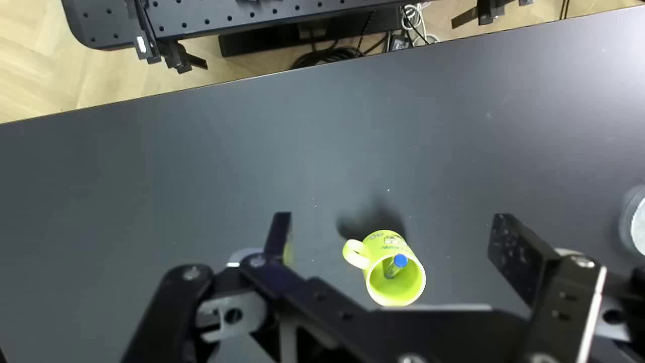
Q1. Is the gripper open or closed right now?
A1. The gripper is open, with its two fingers spread wide apart.

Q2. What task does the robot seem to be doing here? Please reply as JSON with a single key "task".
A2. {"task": "reaching toward a mug with a blue-tipped object in it"}

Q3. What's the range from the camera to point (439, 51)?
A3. The depth of point (439, 51) is 554 millimetres.

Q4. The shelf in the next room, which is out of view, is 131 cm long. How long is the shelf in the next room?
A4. The shelf in the next room is 131 cm long.

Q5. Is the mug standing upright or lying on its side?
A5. Standing upright

